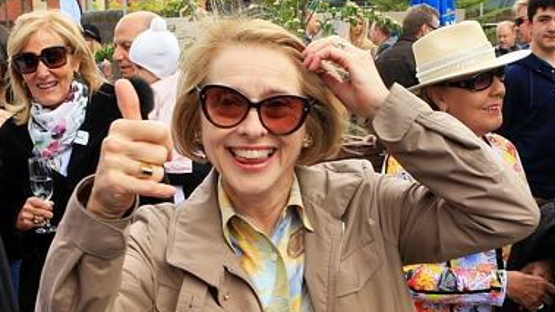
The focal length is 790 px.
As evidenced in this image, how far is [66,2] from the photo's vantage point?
895 cm

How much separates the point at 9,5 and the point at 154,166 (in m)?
45.9

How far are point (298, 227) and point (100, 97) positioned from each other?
1895mm

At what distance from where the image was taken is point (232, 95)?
1712 mm

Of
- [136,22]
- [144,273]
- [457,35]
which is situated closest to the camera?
[144,273]

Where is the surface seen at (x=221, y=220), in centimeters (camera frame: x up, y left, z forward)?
(-14, 12, 177)

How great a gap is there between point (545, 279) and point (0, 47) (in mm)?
3620

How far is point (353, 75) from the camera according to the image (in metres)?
1.76

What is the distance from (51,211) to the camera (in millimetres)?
3185

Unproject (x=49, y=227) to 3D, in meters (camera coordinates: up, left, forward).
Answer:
(-0.29, 0.93, 3.23)

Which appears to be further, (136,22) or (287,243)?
(136,22)

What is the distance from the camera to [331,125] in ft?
6.39

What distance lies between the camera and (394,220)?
5.95ft

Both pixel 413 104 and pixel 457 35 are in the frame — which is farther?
pixel 457 35

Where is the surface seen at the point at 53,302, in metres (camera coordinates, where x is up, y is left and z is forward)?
(-0.27, 0.41, 1.44)

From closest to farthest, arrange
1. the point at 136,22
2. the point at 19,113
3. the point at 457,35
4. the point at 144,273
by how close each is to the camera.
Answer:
the point at 144,273 < the point at 457,35 < the point at 19,113 < the point at 136,22

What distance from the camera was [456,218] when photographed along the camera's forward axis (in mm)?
1747

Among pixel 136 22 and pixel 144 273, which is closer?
pixel 144 273

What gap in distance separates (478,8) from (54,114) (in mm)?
31243

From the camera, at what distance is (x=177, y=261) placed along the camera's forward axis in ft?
5.39

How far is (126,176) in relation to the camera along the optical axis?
1.36 m

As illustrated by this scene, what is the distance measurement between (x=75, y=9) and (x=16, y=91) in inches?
222

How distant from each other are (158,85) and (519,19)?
4205 mm
